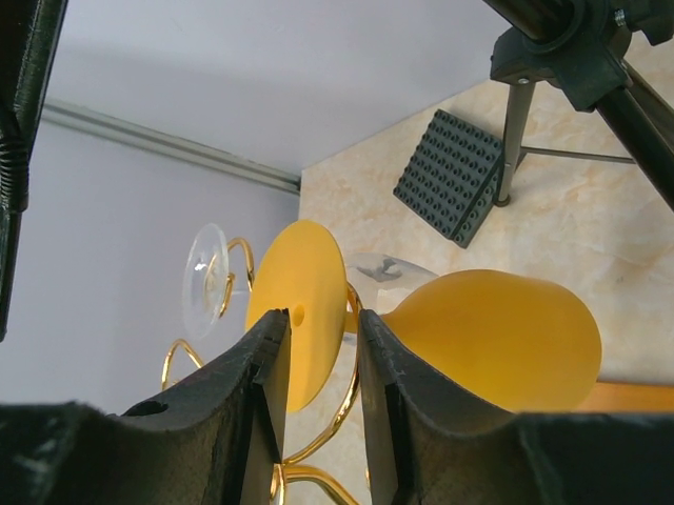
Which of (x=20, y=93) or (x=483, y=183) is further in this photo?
(x=483, y=183)

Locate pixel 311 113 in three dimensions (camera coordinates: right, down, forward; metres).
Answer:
(-0.039, -0.208, 0.680)

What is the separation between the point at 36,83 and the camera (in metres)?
0.088

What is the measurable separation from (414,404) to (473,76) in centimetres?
57.6

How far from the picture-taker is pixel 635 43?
1.412 feet

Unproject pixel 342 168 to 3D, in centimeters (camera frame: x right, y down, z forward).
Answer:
(1.0, -14.3, 77.9)

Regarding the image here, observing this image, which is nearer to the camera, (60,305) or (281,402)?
(281,402)

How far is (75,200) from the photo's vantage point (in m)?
0.688

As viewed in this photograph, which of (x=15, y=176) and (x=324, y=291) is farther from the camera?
(x=324, y=291)

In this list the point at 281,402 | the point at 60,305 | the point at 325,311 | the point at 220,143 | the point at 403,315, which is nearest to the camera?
the point at 281,402

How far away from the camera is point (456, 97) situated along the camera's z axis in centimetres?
60.3

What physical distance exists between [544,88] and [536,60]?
0.346 metres

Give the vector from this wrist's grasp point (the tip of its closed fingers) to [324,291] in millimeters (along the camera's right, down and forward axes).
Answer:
(1, -7, 15)

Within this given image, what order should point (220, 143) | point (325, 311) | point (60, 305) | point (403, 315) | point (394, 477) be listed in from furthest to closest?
point (220, 143)
point (60, 305)
point (403, 315)
point (325, 311)
point (394, 477)

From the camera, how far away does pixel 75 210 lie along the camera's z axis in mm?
686

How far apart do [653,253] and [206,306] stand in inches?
14.50

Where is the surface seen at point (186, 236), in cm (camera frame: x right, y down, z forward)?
(-26.0, -2.8, 78.8)

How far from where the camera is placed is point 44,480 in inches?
1.19

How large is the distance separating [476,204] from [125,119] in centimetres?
55.6

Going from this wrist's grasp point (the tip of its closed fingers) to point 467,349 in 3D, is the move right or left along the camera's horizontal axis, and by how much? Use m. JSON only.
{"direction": "right", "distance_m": 0.063}

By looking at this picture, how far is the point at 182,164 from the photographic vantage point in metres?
0.799

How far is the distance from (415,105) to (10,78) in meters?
0.609

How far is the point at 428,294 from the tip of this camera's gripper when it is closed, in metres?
0.087

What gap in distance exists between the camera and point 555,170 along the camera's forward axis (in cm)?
47.2

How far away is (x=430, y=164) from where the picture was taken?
0.588 metres

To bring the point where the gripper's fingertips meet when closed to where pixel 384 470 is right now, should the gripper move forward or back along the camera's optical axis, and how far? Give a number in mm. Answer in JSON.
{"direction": "back", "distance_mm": 64}

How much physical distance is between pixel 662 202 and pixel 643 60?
0.140 metres
